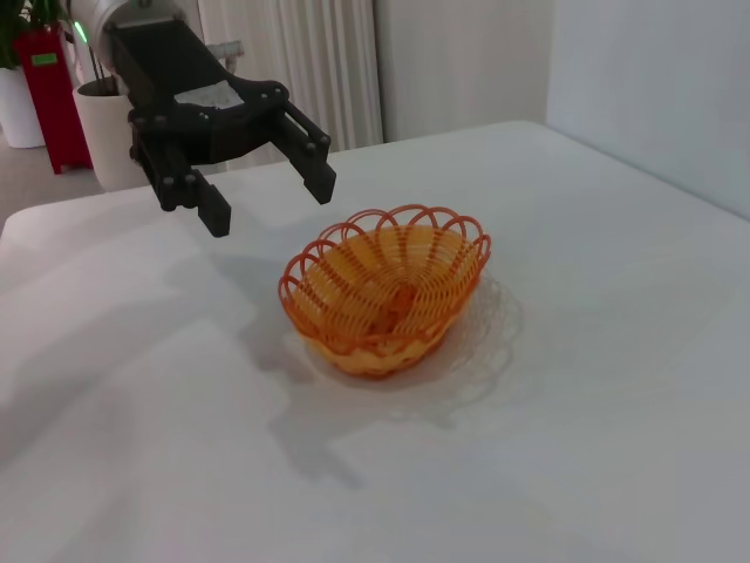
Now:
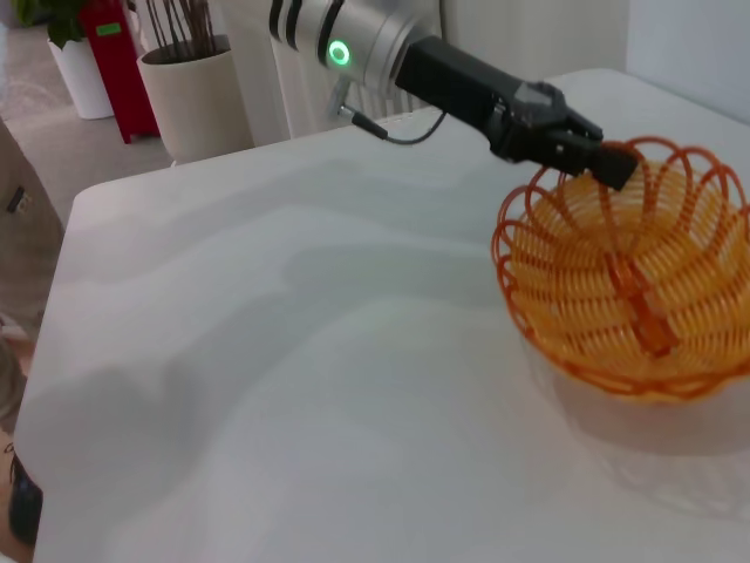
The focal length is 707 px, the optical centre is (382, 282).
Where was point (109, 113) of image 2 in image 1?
[40, 142]
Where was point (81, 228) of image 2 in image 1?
[10, 252]
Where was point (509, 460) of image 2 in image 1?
[426, 474]
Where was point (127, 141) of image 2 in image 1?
[57, 171]
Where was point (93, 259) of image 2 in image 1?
[21, 283]
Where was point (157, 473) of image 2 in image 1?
[82, 489]
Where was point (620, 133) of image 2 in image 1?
[539, 179]
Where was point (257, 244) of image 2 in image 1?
[190, 271]
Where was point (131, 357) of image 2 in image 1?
[59, 378]
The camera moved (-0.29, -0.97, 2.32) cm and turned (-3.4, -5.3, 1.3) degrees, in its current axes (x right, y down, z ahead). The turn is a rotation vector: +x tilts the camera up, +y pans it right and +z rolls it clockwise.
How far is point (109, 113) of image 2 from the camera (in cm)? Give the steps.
In image 1: (40, 142)
Lens distortion: small
Without the rotation = (40, 142) rotated by (3.4, 5.3, -1.3) degrees = (110, 111)
Disparity in y = 111 - 113 = -2 px, too small to triangulate
Depth ≈ 281.4 cm
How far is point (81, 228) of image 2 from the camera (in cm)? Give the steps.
In image 1: (10, 252)
Lens distortion: small
Without the rotation = (10, 252) rotated by (3.4, 5.3, -1.3) degrees = (88, 219)
Disparity in y = 219 - 228 = -9 px, too small to triangulate
Depth ≈ 65.1 cm
